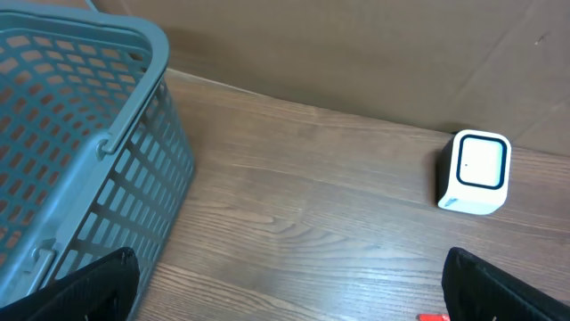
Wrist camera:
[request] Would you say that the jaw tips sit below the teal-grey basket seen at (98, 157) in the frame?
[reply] Yes.
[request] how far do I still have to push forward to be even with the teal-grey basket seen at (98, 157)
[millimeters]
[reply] Approx. 178mm.
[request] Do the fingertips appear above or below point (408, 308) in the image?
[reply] Above.
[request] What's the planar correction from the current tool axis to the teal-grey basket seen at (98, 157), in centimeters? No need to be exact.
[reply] 18cm to the left and 5cm down.
